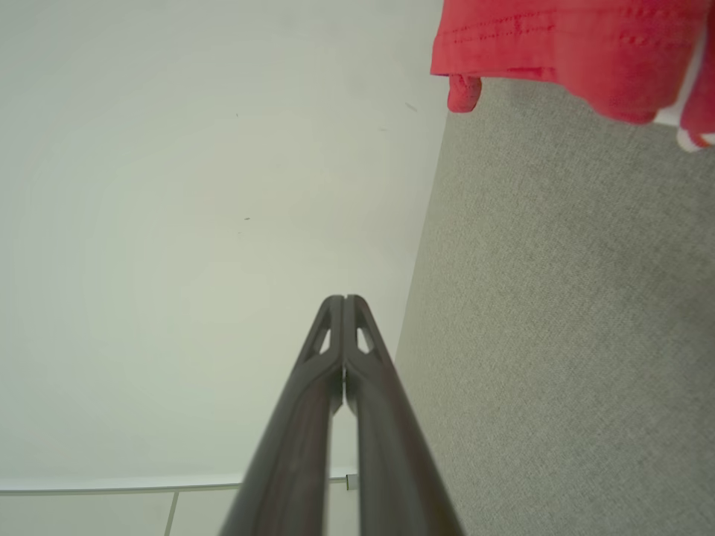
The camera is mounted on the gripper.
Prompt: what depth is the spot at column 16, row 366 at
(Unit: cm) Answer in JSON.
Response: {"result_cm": 64.6}

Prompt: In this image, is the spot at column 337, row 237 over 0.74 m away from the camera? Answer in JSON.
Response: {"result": false}

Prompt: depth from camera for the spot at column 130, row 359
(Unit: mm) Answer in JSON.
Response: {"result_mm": 666}

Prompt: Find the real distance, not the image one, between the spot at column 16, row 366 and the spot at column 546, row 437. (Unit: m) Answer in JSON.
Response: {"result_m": 0.861}

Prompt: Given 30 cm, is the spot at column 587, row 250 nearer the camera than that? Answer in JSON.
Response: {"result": true}

